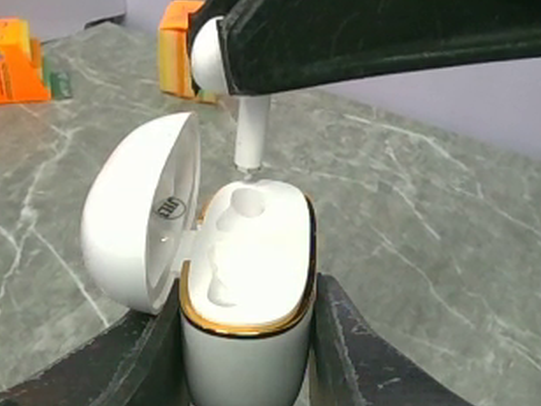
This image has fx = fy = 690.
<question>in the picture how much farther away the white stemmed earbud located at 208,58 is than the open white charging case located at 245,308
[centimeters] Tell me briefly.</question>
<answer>Estimated 2.3 centimetres.</answer>
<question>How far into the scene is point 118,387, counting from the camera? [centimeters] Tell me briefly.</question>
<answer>It's about 8.5 centimetres away.</answer>
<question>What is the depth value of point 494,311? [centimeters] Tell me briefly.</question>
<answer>Roughly 50.0 centimetres.</answer>
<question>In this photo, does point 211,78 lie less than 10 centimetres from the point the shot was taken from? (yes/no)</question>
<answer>No.</answer>
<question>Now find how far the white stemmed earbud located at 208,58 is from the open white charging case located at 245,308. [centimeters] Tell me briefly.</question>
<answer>The distance is about 5.0 centimetres.</answer>
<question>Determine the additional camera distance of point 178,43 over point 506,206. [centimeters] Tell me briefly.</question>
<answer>Looks like 10.8 centimetres.</answer>
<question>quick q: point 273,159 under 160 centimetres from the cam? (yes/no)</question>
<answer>Yes.</answer>
